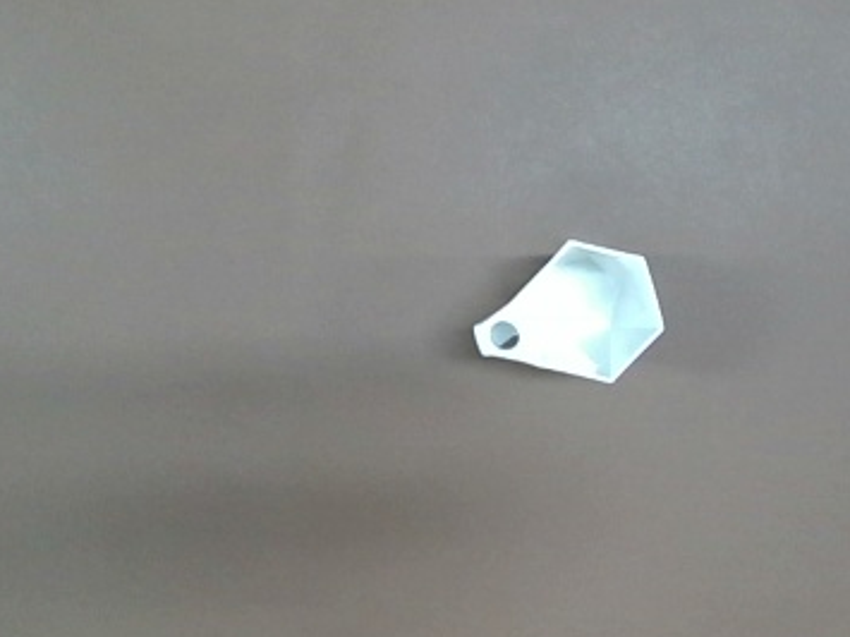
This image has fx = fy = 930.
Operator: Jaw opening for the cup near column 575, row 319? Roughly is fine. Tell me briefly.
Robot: 98 mm, roughly.
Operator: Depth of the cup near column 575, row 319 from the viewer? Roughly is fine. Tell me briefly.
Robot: Maybe 616 mm.
